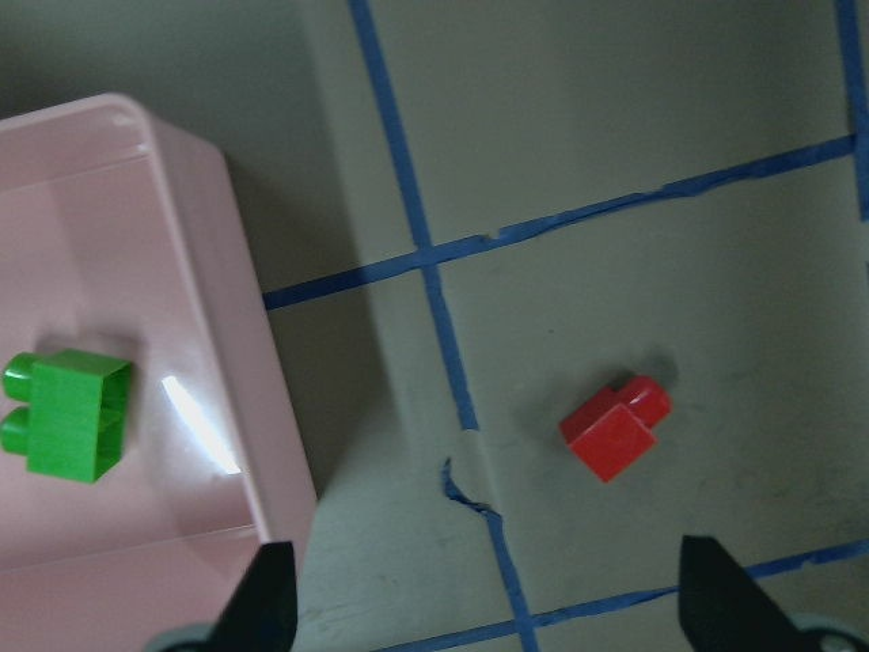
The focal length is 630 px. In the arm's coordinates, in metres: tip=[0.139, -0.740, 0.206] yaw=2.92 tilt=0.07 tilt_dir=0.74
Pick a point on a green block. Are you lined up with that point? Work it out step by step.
Green block: pixel (68, 433)
Where the gripper would land: (472, 376)
Offset right in the image ≈ -0.217 m
Offset up in the image ≈ -0.020 m
Image right, in the arm's axes = (cos(yaw), sin(yaw)) = (cos(2.92), sin(2.92)) = (-0.976, 0.220)
Image up, in the arm's axes = (-sin(yaw), cos(yaw)) = (-0.220, -0.976)
Move = offset right × image right + offset up × image up = -0.217 × (-0.976, 0.220) + (-0.020) × (-0.220, -0.976) = (0.216, -0.028) m
Target = tip + move = (0.139, -0.740) + (0.216, -0.028) = (0.355, -0.768) m
Distance to move = √(0.216² + (-0.028)²) = 0.218 m
Lined up (within 0.02 m)? 0.218 ≥ 0.02, so no
